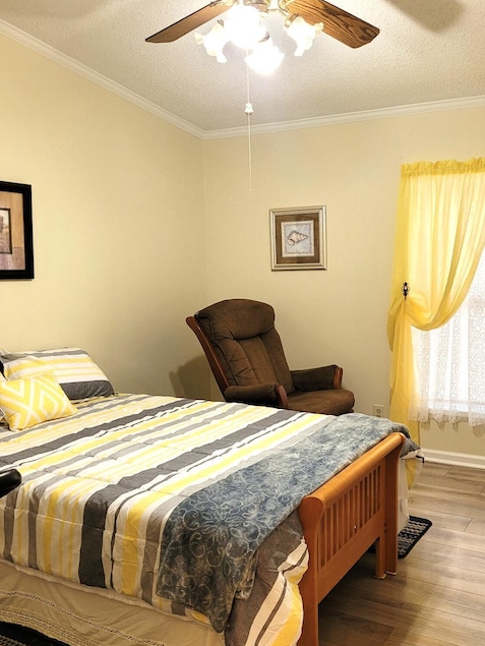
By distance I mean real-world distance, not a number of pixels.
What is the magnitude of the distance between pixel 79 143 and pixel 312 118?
183 centimetres

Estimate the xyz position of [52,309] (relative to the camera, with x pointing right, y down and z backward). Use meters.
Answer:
(-1.14, -0.08, -3.64)

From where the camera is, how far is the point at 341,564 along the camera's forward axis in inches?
89.2

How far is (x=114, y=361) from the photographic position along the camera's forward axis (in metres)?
4.13

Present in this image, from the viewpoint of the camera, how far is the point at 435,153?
4274mm

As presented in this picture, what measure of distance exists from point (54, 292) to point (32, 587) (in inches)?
75.1

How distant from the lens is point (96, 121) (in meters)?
3.96

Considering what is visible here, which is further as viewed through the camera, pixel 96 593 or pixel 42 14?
pixel 42 14

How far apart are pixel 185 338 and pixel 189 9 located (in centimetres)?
256

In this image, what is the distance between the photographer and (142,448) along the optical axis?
8.18ft

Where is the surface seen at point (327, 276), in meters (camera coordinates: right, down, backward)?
(0.69, -0.37, -4.74)

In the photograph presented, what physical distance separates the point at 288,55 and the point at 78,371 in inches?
85.3

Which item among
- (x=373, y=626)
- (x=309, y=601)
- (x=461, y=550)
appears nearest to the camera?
(x=309, y=601)

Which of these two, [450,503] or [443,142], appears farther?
[443,142]

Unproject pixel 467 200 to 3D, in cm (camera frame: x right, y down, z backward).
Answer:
(156, -84, -409)

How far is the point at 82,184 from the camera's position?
152 inches

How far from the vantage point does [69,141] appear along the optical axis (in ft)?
12.3

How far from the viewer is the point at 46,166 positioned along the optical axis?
11.8 ft

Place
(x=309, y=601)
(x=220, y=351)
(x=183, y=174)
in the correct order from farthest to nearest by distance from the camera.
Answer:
(x=183, y=174)
(x=220, y=351)
(x=309, y=601)

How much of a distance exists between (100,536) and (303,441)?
38.2 inches

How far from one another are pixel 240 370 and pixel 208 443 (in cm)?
159

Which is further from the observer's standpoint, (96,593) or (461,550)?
(461,550)

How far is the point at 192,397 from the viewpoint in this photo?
16.4 ft
